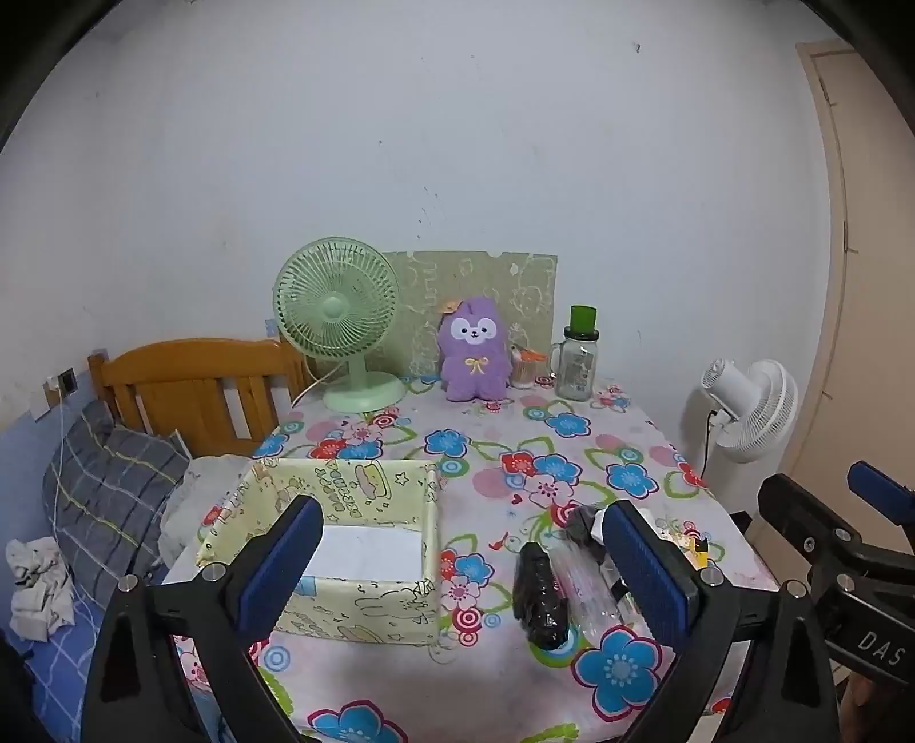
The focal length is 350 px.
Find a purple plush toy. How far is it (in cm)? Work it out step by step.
Location: (472, 334)
Edge pixels: (442, 353), (506, 346)
Apparent size = √((506 − 442)² + (353 − 346)²) = 64 px
Actual size ≈ 12.6 cm
Distance from the camera = focal length × actual size / apparent size = 350 × 12.6 / 64 = 68.9 cm
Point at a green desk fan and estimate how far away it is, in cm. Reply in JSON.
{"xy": [335, 292], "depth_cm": 50.2}
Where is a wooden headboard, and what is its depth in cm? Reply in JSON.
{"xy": [176, 378], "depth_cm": 74.3}
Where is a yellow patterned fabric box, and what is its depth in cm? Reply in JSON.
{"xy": [382, 494], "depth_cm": 36.1}
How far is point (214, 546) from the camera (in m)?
0.23
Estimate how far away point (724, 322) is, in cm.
76.5
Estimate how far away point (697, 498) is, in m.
0.42
